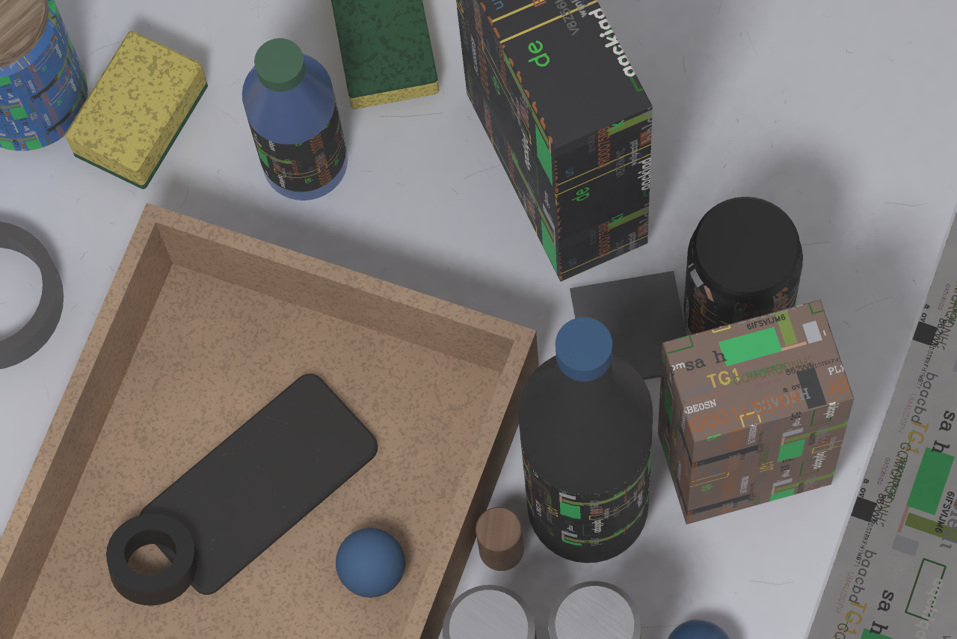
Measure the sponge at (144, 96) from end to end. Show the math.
True size: about 9.1 cm
Endpoints: (101, 168), (172, 50)
Apparent size = sqrt((172 - 101)^2 + (168 - 50)^2) = 138 px
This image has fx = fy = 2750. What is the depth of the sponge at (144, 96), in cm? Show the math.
Depth = focal length * true size / apparent size = 2750 * 9.1 / 138 = 181.3 cm
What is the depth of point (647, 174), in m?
1.68
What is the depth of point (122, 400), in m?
1.76
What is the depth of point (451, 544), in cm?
164.6
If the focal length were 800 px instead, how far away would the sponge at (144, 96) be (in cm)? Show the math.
Depth = focal length * true size / apparent size = 800 * 9.1 / 138 = 52.8 cm
